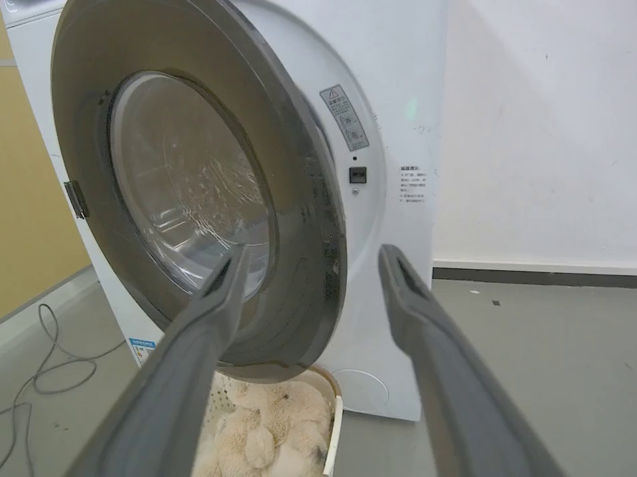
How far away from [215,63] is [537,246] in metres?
0.989

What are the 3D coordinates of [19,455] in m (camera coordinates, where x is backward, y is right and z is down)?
(-0.611, -0.615, 0.449)

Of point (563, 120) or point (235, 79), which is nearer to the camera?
point (235, 79)

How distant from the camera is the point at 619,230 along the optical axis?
33.90 inches

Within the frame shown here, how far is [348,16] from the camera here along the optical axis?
34.0 centimetres

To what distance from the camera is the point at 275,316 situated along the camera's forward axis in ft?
1.132

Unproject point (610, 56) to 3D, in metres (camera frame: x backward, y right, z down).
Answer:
(-0.711, 0.656, -0.410)

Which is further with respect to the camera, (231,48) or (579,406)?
(579,406)

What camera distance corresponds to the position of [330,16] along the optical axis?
1.127ft

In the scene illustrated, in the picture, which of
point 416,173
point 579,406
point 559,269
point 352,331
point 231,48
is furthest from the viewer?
point 559,269

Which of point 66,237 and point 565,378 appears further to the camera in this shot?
point 66,237

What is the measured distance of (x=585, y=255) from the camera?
35.70 inches

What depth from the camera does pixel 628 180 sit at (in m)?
0.808

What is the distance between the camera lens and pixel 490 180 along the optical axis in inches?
34.77

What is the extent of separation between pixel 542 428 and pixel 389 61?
2.187 feet

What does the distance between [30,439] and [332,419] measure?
0.675 metres

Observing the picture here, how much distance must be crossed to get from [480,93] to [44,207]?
1358 mm

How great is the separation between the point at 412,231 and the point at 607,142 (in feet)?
2.353

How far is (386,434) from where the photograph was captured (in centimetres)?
61.1

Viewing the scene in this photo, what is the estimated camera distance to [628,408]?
1.993 feet

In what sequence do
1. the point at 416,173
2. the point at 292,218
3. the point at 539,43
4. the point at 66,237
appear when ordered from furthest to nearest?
the point at 66,237
the point at 539,43
the point at 416,173
the point at 292,218

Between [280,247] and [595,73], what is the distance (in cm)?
88.7

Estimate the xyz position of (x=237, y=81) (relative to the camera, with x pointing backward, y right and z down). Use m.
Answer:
(-0.242, -0.062, -0.119)
